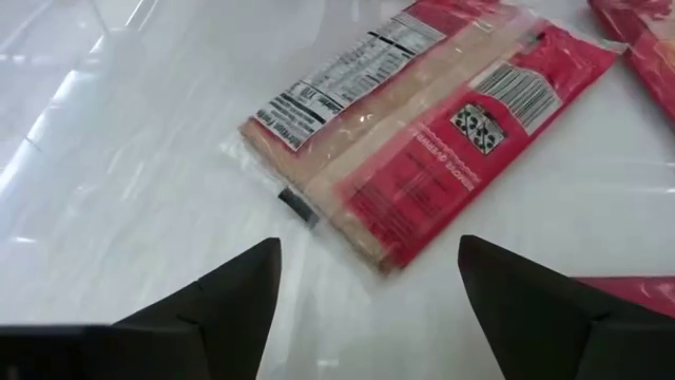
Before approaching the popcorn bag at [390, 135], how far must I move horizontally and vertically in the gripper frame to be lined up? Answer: 1.3 centimetres to the right, 2.6 centimetres up
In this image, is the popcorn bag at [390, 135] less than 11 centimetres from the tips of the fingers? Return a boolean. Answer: True
